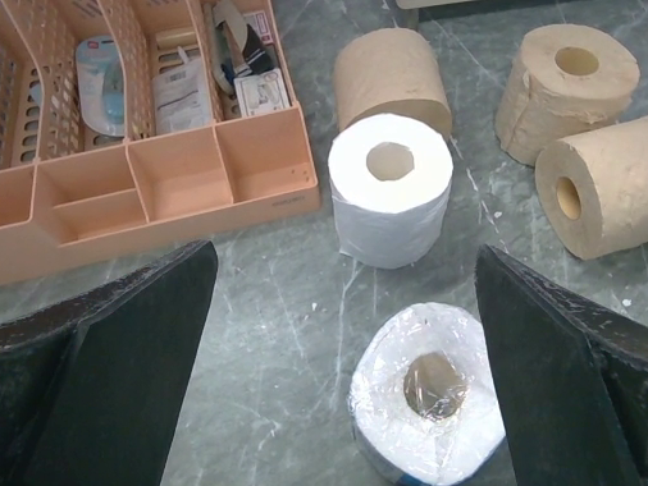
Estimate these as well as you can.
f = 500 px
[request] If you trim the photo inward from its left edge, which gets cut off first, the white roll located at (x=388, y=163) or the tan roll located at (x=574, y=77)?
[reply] The white roll
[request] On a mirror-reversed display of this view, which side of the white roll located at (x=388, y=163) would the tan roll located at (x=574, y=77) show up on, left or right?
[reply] Left
